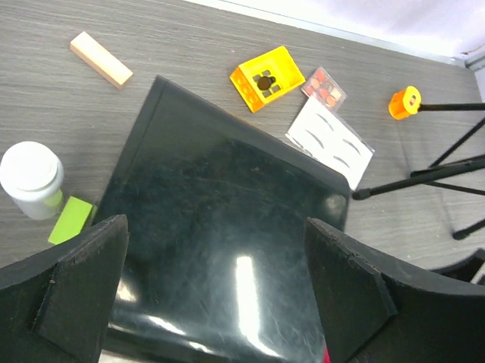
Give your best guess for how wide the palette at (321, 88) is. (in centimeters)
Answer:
~7.1 cm
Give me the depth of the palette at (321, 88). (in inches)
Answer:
~22.0 in
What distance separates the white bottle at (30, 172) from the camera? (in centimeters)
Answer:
~22.7 cm
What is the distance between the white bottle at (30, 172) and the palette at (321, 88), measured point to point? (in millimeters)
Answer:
~474 mm
